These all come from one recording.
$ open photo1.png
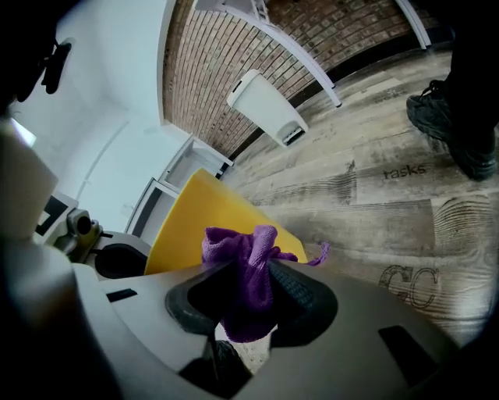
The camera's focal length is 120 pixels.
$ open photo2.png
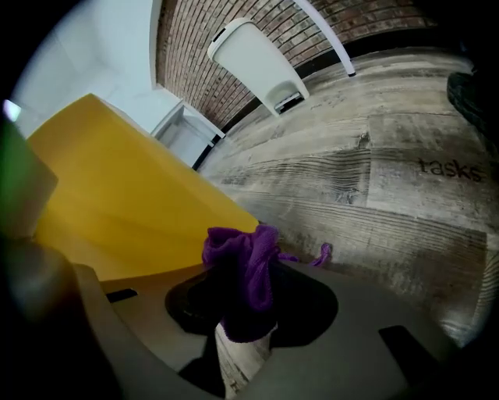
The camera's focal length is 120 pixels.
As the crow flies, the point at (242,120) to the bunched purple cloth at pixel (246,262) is 57.8 inches.
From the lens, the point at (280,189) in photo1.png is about 18.9 inches away.
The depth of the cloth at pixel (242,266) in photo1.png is 3.9 inches.
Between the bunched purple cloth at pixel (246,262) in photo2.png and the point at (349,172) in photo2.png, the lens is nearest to the bunched purple cloth at pixel (246,262) in photo2.png.
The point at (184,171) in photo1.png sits 69.2 inches from the camera.
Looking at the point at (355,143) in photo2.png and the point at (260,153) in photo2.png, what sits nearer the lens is the point at (355,143) in photo2.png.
